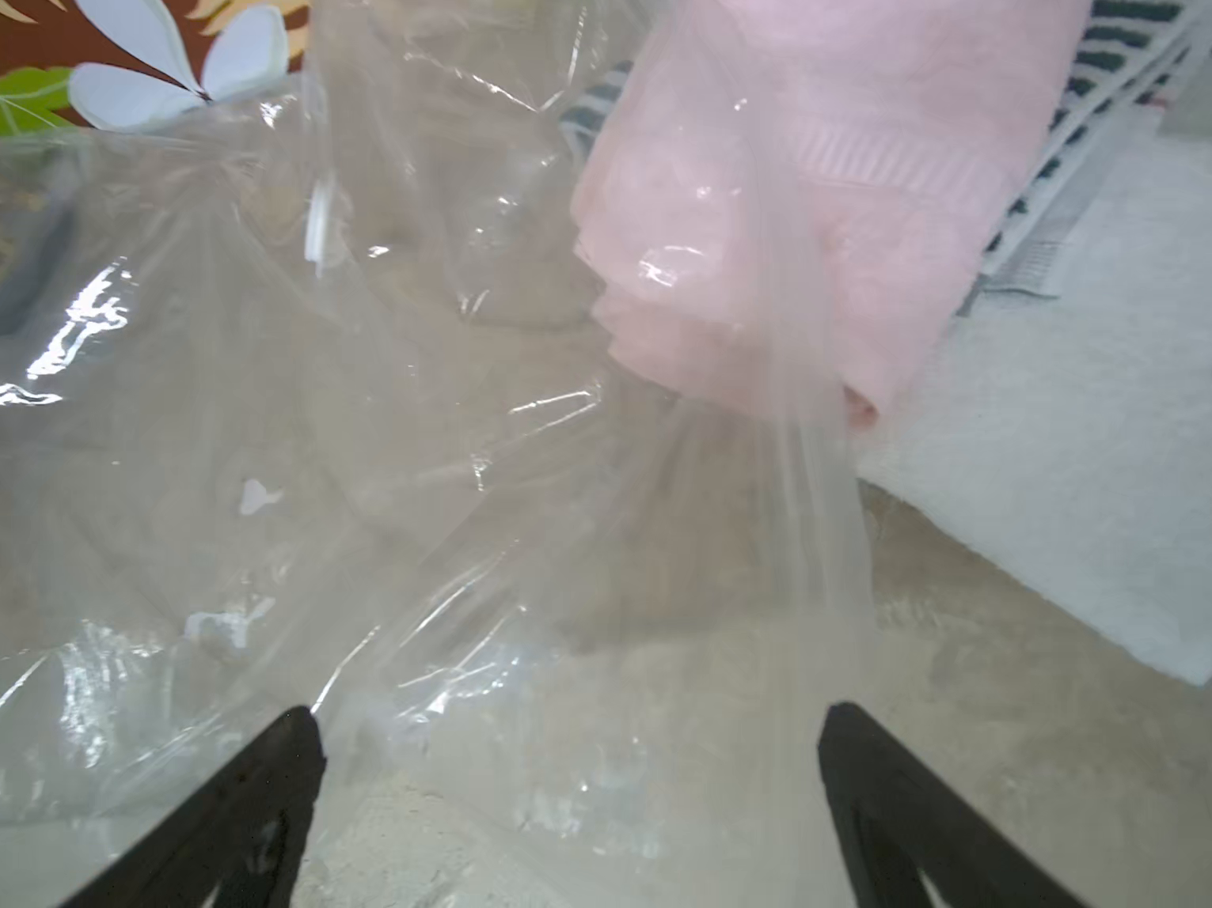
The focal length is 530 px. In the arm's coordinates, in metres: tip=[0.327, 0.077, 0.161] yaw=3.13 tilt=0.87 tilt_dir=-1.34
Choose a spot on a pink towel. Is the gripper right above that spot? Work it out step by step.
Pink towel: pixel (910, 59)
Where the gripper would land: (660, 690)
Error right in the image ≈ 0.115 m
Error up in the image ≈ 0.207 m
Image right, in the arm's axes = (cos(yaw), sin(yaw)) = (cos(3.13), sin(3.13)) = (-1.000, 0.012)
Image up, in the arm's axes = (-sin(yaw), cos(yaw)) = (-0.012, -1.000)
Move = error right · image right + error up · image up = 0.115 · (-1.000, 0.012) + 0.207 · (-0.012, -1.000) = (-0.117, -0.206) m
Target = tip + move = (0.327, 0.077) + (-0.117, -0.206) = (0.210, -0.129) m
Distance to move = √((-0.117)² + (-0.206)²) = 0.237 m
Lined up (within 0.02 m)? 0.237 ≥ 0.02, so no
